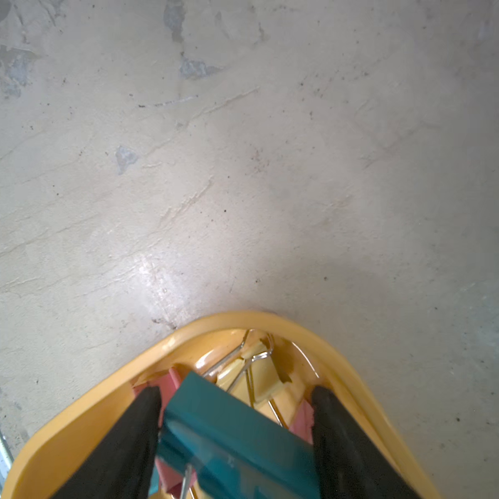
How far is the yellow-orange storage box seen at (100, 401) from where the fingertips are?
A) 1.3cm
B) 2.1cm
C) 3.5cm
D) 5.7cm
D
